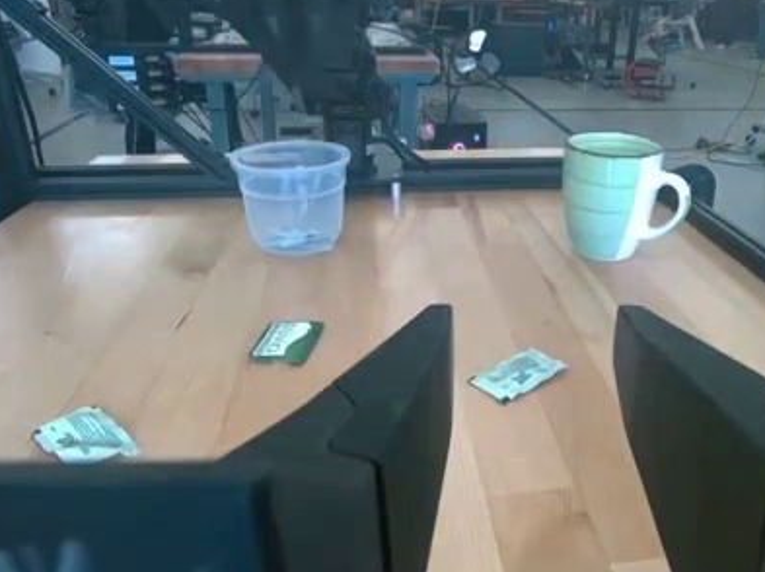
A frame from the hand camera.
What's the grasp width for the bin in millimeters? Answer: Around 88 millimetres, I'd say.
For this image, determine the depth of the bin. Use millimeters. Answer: Approximately 560 millimetres.
